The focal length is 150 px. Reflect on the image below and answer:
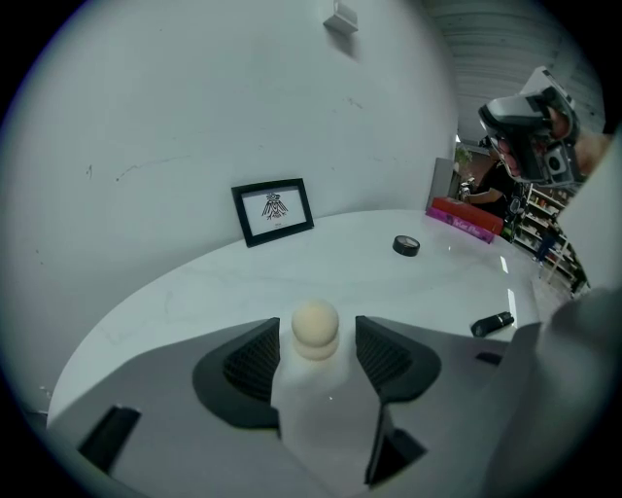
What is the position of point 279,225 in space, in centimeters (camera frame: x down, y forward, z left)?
(-4.7, 29.2, 6.9)

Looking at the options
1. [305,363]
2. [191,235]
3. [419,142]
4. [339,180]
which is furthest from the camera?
[419,142]

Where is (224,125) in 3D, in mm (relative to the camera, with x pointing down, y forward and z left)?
(-210, 185, 152)

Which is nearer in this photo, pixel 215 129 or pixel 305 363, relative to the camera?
pixel 305 363

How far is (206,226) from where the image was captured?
239mm

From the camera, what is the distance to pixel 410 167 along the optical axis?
590 millimetres

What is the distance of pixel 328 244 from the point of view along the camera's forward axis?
0.276 meters

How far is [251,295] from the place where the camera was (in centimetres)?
17.1

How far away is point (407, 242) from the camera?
246mm

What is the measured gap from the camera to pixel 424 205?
2.998 ft

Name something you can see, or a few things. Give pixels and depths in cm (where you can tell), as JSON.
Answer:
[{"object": "round dark compact", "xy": [407, 245], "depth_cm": 23.7}, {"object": "sponge", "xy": [316, 322], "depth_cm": 10.1}, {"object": "short black tube", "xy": [492, 322]}]

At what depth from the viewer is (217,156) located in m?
0.202

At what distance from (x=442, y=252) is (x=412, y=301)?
0.181 meters

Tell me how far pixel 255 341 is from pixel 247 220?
0.776ft

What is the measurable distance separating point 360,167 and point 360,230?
219mm

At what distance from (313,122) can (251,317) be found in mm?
384

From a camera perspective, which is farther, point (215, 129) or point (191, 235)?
point (191, 235)

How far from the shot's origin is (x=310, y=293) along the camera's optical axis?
176 mm
